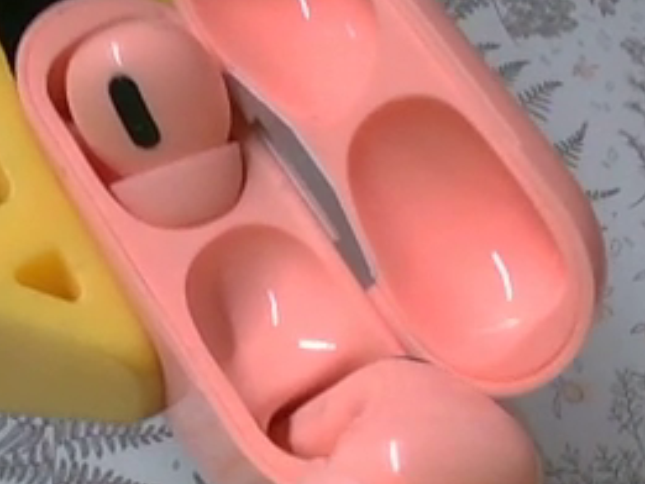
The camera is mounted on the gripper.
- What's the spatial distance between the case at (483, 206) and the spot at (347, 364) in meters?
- about 0.020m
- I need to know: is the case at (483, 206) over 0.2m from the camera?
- no
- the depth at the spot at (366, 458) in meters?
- about 0.078m
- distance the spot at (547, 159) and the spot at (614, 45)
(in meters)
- about 0.469m
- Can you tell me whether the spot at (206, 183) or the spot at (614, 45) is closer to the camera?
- the spot at (206, 183)
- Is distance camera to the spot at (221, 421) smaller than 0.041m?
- no
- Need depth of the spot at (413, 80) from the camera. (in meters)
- about 0.087m
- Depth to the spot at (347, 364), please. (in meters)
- about 0.093m
